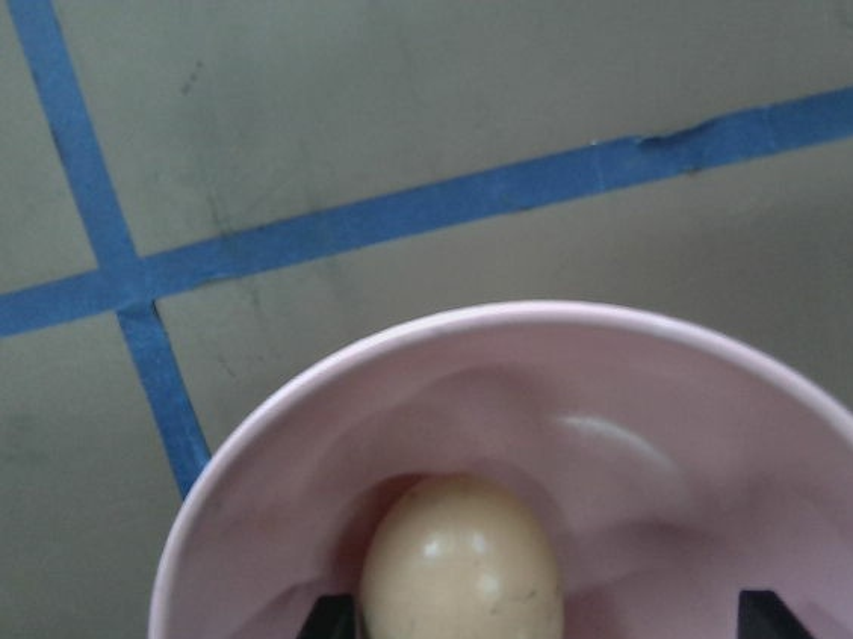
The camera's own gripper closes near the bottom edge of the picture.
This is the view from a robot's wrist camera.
Measure the gap from the fingertips to the egg. A rough figure will do.
Around 3 cm.
Measure the gap from the fingertips to the pink bowl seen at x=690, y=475. A rough figure will do.
Around 5 cm.
